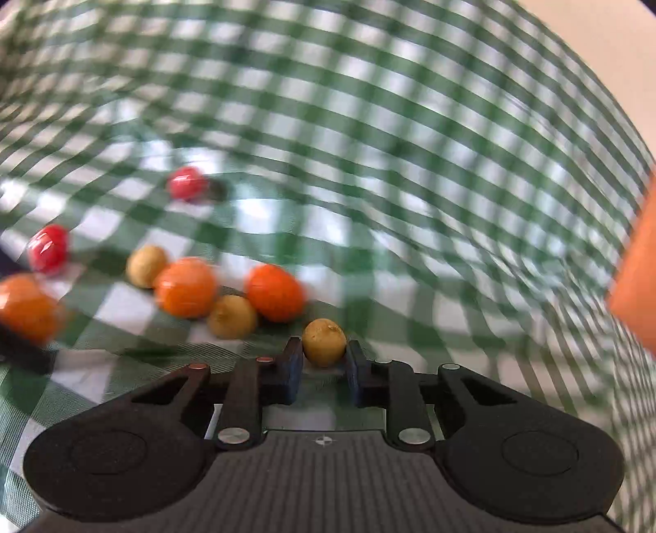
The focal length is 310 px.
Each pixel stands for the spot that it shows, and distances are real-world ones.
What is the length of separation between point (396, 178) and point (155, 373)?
0.329 m

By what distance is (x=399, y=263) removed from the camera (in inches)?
9.12

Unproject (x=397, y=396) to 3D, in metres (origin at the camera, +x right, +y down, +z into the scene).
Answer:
(0.019, 0.032, 0.075)

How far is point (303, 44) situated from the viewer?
30.9 centimetres

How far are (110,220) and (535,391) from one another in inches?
14.38

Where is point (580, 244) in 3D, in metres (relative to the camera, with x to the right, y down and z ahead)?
(0.469, -0.056, 0.421)

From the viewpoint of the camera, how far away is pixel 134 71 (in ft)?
0.915

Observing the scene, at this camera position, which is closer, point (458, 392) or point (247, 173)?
point (458, 392)

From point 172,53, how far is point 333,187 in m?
0.294

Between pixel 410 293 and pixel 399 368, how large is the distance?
0.412 ft

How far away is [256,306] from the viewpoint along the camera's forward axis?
0.170m

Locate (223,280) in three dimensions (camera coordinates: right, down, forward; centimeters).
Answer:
(-6.8, 0.3, 19.4)

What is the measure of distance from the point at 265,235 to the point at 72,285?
0.144m

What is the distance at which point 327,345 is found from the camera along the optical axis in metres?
0.134

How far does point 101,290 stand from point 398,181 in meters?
0.329

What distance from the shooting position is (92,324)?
13.2 cm

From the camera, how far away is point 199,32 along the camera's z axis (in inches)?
11.15

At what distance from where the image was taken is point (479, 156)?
37.3 cm

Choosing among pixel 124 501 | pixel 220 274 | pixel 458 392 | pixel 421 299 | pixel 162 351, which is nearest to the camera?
pixel 124 501

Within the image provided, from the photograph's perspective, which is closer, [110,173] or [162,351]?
[162,351]

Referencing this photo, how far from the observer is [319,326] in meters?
0.140

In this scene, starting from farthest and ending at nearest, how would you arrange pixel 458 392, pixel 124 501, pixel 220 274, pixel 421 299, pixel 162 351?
pixel 421 299 → pixel 220 274 → pixel 162 351 → pixel 458 392 → pixel 124 501

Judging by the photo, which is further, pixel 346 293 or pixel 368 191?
pixel 368 191
